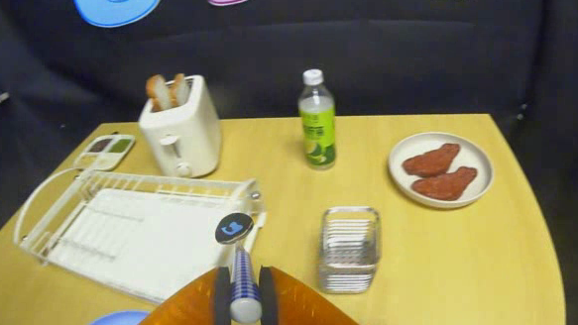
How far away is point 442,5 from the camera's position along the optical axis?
24.66 inches

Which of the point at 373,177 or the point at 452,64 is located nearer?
the point at 373,177

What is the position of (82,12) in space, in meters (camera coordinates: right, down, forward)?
(-0.558, -0.472, 0.669)

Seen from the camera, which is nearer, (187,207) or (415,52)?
(187,207)

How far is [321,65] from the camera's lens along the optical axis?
0.77 meters

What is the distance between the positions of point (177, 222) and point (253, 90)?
18.07 inches

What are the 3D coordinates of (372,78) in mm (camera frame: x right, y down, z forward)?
(216, -238, 781)

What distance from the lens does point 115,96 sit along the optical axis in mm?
869

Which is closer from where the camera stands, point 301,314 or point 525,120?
point 301,314

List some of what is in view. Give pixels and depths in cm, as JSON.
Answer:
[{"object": "wooden table", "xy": [458, 268], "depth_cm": 40.9}]

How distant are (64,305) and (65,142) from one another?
30.74 inches

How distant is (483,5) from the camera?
0.61m

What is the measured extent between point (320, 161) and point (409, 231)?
22.4 cm

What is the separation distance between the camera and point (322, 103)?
0.54 meters

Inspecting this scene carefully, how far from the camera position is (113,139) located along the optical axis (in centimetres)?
79.1

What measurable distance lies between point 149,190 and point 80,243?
19.0 cm

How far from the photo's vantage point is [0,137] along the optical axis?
29.92 inches

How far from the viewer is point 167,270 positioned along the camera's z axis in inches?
17.82
